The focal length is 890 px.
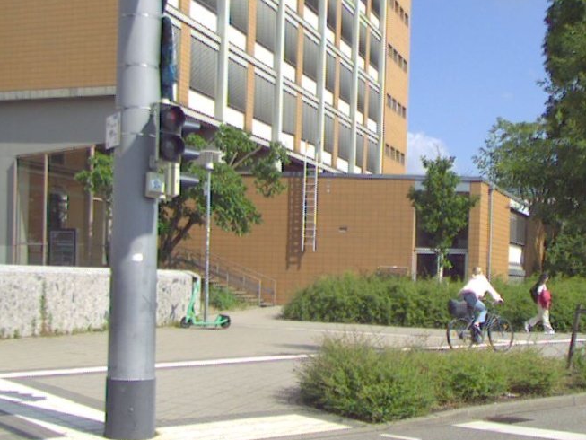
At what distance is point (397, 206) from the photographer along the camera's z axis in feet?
112

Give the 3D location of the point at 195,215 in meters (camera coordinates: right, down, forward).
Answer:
(-3.49, -0.16, 31.95)

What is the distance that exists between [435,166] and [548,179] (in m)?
14.4

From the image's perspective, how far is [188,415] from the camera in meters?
9.64

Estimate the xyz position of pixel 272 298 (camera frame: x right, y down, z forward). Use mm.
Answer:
(-783, 2976, 35018)

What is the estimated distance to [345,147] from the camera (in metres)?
58.4

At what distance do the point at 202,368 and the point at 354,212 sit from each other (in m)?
21.6

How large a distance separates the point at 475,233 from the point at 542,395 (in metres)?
22.0

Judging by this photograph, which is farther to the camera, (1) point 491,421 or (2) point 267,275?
(2) point 267,275

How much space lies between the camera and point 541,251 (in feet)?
156

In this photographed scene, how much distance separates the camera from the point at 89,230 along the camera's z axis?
38.0 m

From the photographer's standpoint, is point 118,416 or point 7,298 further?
point 7,298

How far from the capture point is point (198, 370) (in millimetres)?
12996

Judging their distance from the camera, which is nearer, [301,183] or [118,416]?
[118,416]

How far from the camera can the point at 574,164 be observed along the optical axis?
1409 centimetres

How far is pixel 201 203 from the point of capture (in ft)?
102

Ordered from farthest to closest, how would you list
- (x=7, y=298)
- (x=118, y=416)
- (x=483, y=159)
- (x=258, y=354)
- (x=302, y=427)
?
(x=7, y=298) > (x=258, y=354) > (x=483, y=159) > (x=302, y=427) > (x=118, y=416)

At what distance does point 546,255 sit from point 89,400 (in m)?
41.6

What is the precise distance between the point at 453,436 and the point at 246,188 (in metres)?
27.0

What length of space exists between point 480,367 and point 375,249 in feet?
75.4

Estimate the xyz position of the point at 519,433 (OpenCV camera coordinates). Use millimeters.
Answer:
(2370, 2141, 9147)

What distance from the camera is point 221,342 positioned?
1719cm

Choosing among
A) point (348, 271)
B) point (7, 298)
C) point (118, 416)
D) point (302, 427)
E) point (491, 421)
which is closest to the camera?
point (118, 416)
